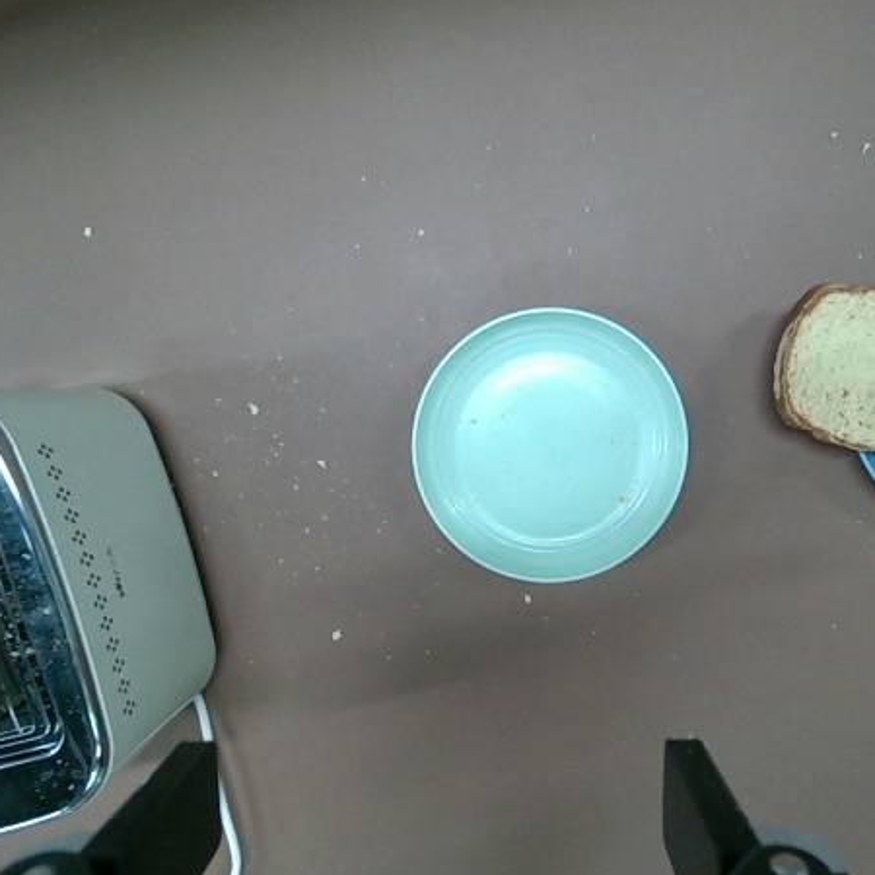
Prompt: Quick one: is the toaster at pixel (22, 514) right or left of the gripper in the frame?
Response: Left.

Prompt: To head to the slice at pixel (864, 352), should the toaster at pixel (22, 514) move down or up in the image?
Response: Up.

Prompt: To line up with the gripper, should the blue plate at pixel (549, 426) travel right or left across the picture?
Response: Left.

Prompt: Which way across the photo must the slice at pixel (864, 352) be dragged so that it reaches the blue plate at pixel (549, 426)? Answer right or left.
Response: Left.

